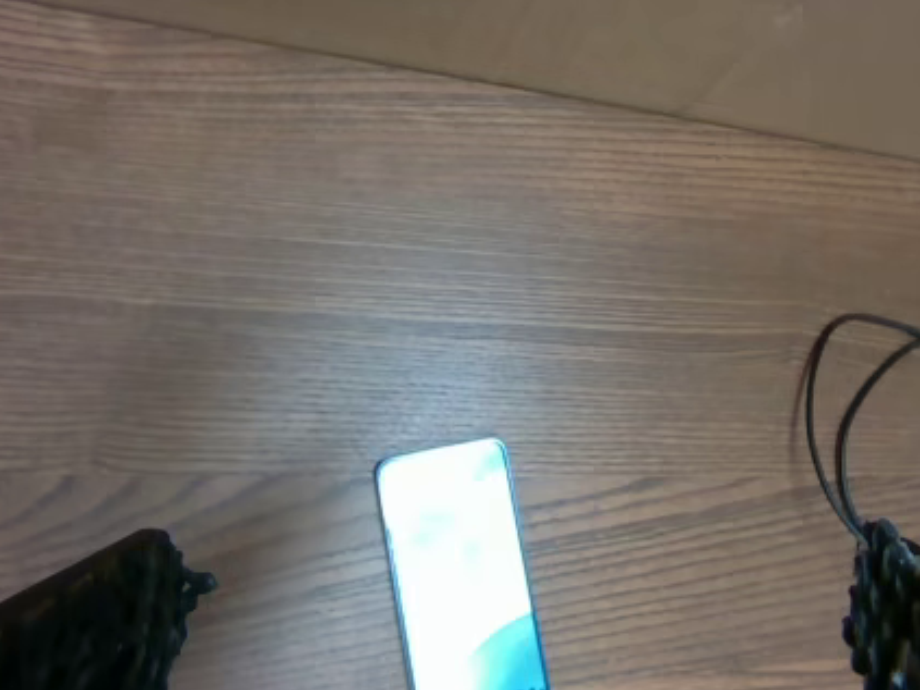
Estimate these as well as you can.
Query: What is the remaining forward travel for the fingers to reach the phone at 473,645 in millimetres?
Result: About 198 mm along the axis.
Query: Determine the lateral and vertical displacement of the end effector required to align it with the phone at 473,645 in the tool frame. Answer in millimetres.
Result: Shift 29 mm to the left and 261 mm down.
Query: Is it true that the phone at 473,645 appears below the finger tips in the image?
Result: Yes.
